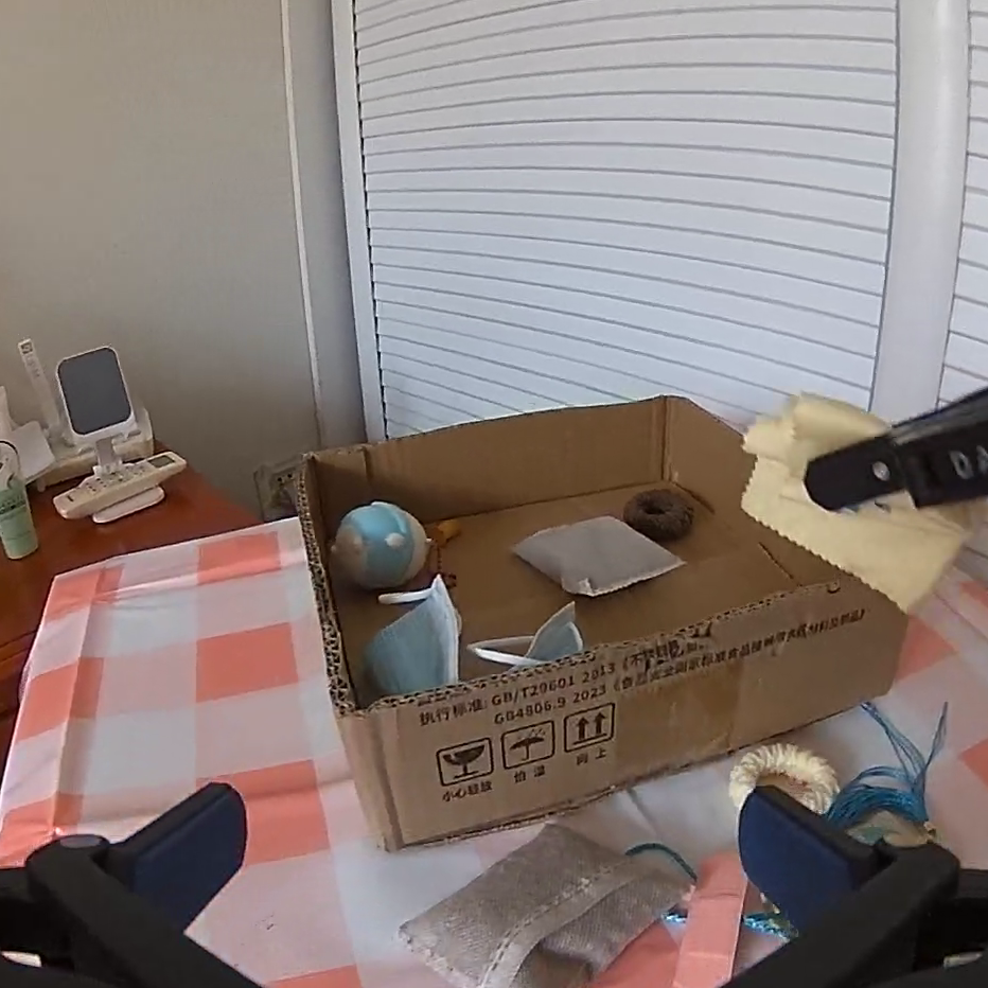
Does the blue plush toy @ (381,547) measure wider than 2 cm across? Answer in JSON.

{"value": true}

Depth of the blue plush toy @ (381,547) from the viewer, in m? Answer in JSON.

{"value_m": 0.405}

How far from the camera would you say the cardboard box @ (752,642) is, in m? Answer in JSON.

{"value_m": 0.298}

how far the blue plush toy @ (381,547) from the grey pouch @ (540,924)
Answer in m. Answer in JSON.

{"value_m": 0.221}

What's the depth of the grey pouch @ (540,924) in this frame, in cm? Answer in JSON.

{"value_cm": 24.8}

